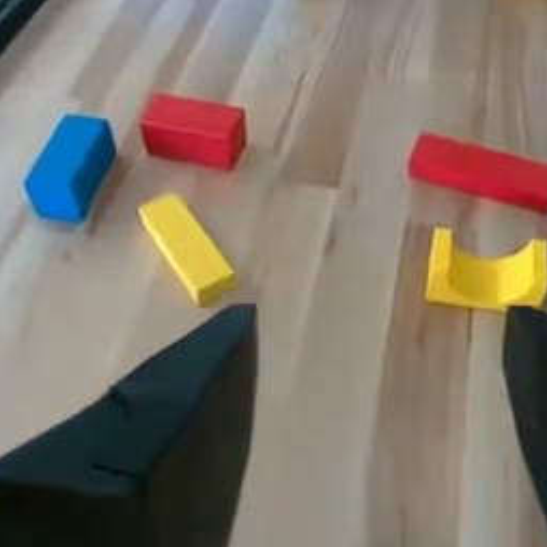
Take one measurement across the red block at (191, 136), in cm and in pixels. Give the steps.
Actual span ≈ 4.0 cm
Opposite edges: (187, 162), (199, 100)
Span in the image = √((199 − 187)² + (162 − 100)²) = 63 px
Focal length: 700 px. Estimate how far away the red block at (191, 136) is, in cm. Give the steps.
Distance from the camera = focal length × actual span ÷ span in the image = 700 × 4.0 ÷ 63 = 44.4 cm
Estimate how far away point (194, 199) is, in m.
0.436
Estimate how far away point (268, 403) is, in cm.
34.6
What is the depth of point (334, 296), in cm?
38.9
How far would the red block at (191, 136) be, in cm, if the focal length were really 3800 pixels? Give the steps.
Distance from the camera = focal length × actual span ÷ span in the image = 3800 × 4.0 ÷ 63 = 241.3 cm
